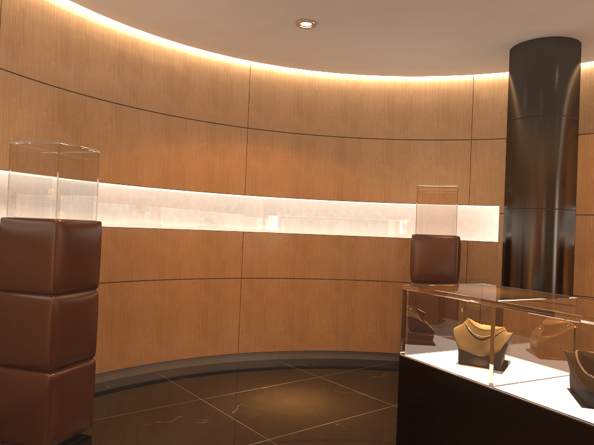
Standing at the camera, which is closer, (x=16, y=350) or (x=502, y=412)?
(x=502, y=412)

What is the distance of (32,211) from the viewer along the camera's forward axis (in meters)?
3.34

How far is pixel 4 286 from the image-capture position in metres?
3.35

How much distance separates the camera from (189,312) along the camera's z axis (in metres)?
5.37

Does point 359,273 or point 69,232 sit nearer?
point 69,232

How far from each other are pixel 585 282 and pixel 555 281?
944 mm

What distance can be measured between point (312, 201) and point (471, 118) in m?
2.04

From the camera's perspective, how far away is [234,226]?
5.64 meters

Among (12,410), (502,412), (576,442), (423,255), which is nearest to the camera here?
(576,442)

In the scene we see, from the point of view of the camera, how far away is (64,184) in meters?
3.34

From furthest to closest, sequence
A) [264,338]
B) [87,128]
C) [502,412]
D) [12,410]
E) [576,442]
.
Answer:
[264,338] → [87,128] → [12,410] → [502,412] → [576,442]

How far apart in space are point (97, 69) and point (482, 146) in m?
4.09

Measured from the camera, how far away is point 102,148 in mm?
4670

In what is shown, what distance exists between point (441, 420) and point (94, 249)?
2502 millimetres

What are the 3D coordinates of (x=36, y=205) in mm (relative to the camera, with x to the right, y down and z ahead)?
(-1685, -111, 3332)

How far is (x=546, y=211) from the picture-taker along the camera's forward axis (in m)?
4.57

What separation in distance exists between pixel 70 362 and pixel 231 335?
2.37 metres

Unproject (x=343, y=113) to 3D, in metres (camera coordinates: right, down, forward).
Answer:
(0.54, -1.28, 6.01)

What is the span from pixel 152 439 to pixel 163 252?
204 centimetres

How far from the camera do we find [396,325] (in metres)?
5.98

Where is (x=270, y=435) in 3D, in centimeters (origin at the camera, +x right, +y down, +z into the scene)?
(-19, 154, 372)

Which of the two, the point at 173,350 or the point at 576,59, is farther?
the point at 173,350

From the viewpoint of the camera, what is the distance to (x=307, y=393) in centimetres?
471
